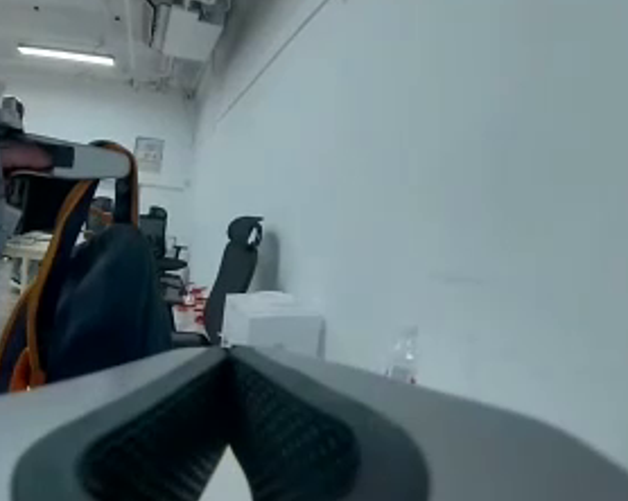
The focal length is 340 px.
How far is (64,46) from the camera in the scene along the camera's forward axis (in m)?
2.969

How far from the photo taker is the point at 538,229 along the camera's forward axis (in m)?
0.606

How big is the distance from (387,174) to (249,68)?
70.59 inches

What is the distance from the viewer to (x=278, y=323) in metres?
1.168

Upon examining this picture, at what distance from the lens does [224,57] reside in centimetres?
292.7

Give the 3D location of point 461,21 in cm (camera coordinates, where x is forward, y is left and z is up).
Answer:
(70.0, -38.3, 52.0)

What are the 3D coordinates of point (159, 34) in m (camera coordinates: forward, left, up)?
(2.511, 1.378, 1.997)

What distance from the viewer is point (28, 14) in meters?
2.439

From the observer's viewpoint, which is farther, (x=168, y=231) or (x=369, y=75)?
(x=168, y=231)

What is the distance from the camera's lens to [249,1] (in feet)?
7.523

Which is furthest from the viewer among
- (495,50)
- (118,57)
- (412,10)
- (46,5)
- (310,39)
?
(118,57)

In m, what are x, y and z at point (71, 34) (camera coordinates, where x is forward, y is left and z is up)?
(2.922, 2.921, 2.619)

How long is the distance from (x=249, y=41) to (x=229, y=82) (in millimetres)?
574

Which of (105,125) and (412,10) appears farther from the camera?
(105,125)

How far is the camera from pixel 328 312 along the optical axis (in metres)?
1.252

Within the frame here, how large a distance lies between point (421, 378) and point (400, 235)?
0.361m

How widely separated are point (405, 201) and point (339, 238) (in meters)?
0.339

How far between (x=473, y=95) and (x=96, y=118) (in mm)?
4681

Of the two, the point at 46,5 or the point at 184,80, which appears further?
the point at 184,80

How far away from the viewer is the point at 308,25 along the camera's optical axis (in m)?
1.418

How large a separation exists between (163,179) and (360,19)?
12.904 feet

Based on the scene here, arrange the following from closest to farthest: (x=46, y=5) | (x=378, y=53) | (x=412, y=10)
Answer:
1. (x=412, y=10)
2. (x=378, y=53)
3. (x=46, y=5)

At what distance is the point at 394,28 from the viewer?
35.93 inches
